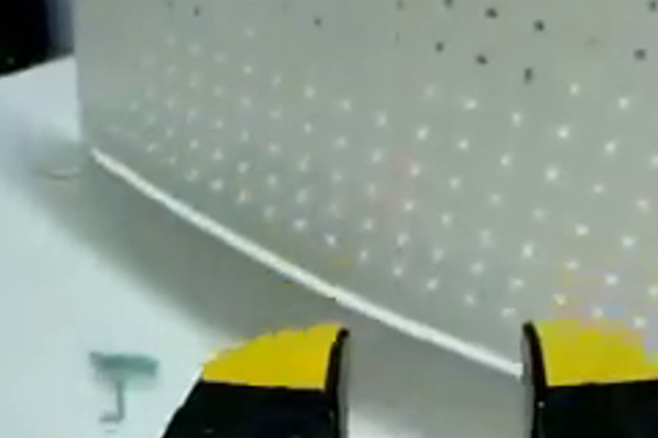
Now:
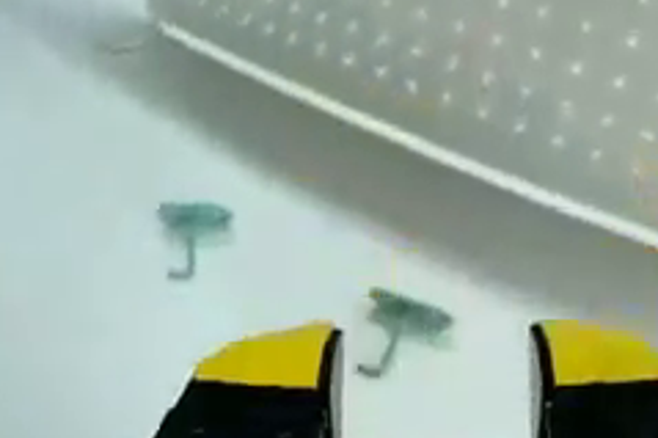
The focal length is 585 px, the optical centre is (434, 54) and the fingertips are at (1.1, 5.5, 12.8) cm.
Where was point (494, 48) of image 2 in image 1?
[412, 178]
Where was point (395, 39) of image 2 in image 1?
[317, 174]
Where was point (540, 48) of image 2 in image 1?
[459, 178]
